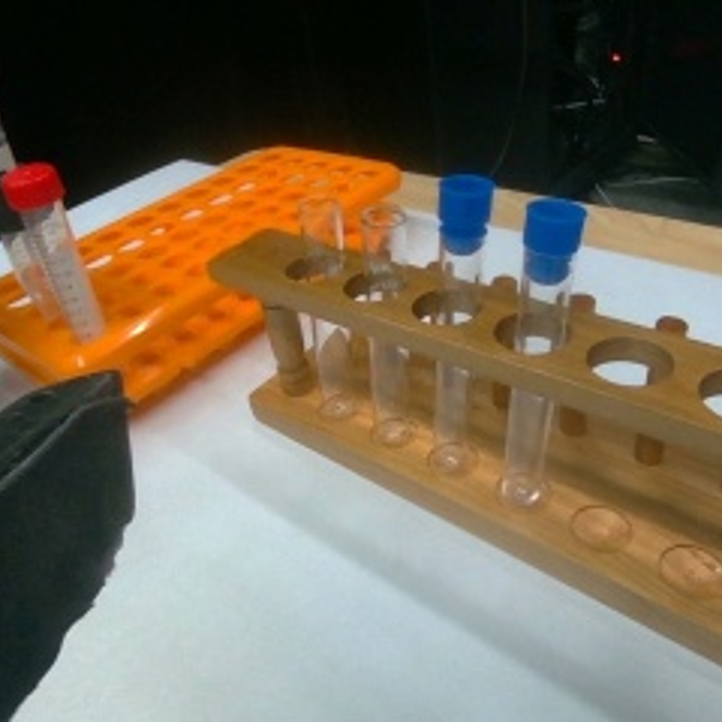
Side to side, the width of the blue cap located at (464,188) is about 1.4 centimetres.
The estimate for the length of the blue cap located at (464,188) is 2.3 centimetres.
